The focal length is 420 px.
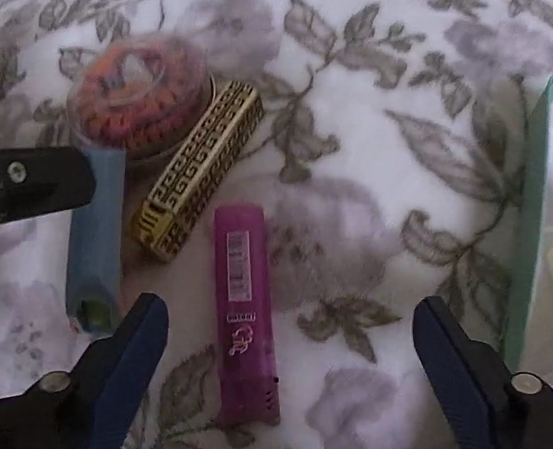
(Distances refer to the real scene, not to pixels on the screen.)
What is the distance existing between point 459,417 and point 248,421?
7.6 centimetres

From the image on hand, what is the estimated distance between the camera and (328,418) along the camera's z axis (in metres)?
0.132

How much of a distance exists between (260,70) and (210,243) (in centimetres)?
9.4

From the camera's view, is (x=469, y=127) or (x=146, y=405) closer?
(x=146, y=405)

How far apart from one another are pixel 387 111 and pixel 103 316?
14.6 centimetres

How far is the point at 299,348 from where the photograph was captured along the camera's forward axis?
0.143 m

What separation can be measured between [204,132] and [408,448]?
142mm

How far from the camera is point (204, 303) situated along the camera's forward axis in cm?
15.5

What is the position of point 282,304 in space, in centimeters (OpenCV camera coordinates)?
(0.2, 3.0, 15.1)

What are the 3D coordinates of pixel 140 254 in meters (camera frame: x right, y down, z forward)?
(-0.056, 0.013, 0.165)

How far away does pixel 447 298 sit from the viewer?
5.64 inches

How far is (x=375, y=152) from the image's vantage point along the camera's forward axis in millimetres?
172

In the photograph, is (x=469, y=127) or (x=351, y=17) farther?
(x=351, y=17)

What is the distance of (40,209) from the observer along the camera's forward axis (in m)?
0.098

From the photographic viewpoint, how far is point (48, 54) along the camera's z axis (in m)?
0.234

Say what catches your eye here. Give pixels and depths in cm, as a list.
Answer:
- teal-rimmed tray (529, 226): 13.4 cm
- floral blanket (347, 38): 20.1 cm
- round container (138, 99): 17.2 cm
- gold patterned bar (199, 179): 15.7 cm
- purple lighter (244, 314): 14.1 cm
- blue case (98, 240): 12.6 cm

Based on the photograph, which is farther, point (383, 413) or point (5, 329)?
point (5, 329)

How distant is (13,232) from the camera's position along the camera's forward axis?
178 mm
